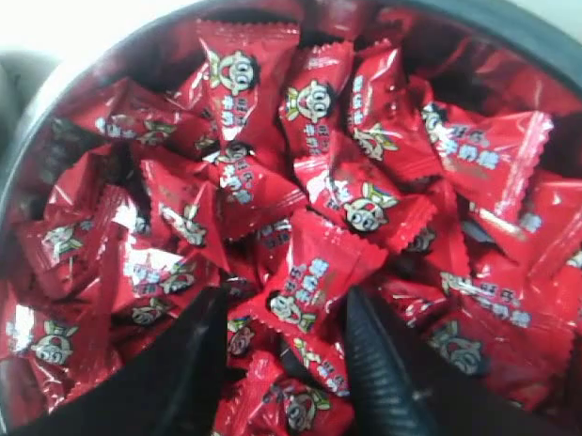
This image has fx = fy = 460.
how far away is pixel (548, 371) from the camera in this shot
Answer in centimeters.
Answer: 12.5
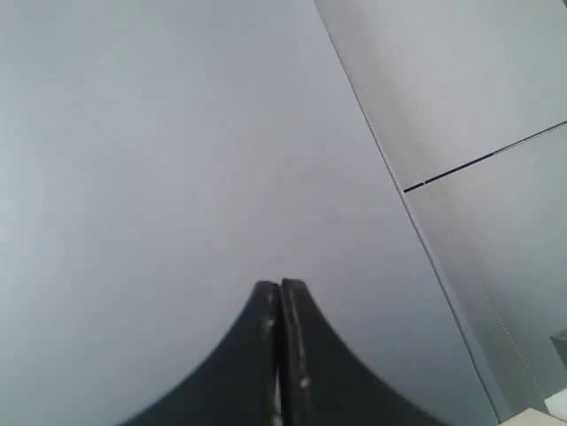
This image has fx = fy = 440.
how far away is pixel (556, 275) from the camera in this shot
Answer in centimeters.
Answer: 84.6
